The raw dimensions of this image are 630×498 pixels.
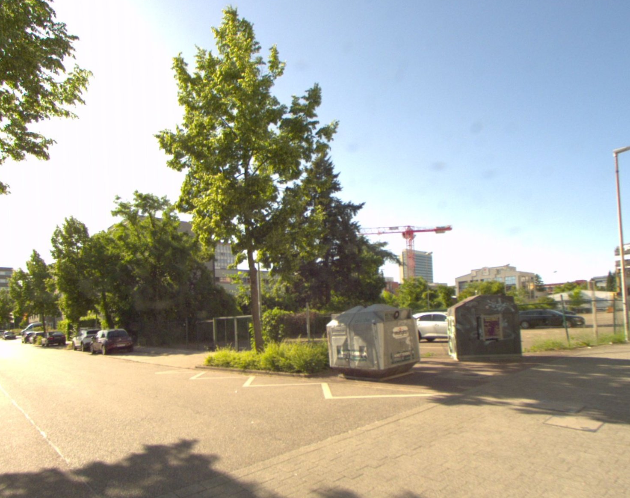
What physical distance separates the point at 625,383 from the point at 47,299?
46669 millimetres

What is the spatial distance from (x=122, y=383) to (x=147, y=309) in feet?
61.9

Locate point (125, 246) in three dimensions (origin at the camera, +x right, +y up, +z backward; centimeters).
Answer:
(-1395, 21, -2761)

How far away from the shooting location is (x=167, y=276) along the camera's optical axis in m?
32.4

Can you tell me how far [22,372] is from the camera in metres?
14.1

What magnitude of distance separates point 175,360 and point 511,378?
43.7ft

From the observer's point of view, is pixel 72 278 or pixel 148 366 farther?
pixel 72 278

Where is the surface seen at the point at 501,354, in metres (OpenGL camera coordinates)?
(4.91, -2.82, -10.55)

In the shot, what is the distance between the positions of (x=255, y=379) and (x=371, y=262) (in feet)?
131

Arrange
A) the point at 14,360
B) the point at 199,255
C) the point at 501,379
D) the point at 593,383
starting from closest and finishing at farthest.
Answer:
the point at 593,383 → the point at 501,379 → the point at 14,360 → the point at 199,255

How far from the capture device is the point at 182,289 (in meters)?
29.8

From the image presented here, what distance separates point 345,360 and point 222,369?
5.44m

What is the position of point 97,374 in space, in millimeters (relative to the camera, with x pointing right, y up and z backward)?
(-7838, -4435, -12776)

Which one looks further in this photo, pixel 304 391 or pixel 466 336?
pixel 466 336

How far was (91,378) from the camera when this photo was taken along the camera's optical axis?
38.4ft

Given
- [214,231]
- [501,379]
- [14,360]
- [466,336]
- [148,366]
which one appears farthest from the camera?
[14,360]

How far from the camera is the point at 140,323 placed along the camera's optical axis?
28093mm

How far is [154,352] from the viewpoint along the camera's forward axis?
826 inches

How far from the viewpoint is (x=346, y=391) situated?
785cm

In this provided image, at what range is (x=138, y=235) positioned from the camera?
2865cm

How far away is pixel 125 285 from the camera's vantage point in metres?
28.5

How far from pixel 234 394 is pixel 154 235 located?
2380 cm

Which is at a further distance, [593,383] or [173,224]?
[173,224]
